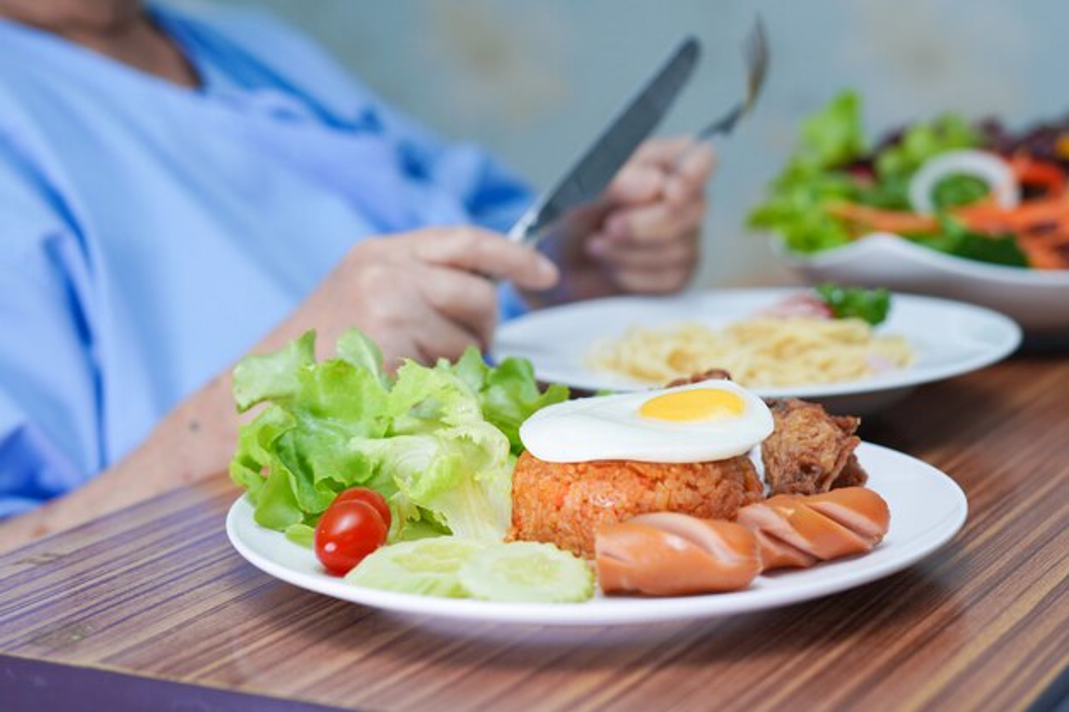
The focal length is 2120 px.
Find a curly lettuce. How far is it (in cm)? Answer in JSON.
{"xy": [381, 436], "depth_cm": 76.8}
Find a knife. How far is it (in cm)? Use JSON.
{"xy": [610, 147], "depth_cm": 104.6}
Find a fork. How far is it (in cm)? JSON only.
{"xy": [752, 89], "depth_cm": 112.7}
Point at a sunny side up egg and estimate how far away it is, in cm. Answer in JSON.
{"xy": [651, 426], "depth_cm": 71.2}
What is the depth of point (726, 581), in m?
0.659
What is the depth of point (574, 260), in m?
1.308
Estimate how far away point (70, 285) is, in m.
1.078
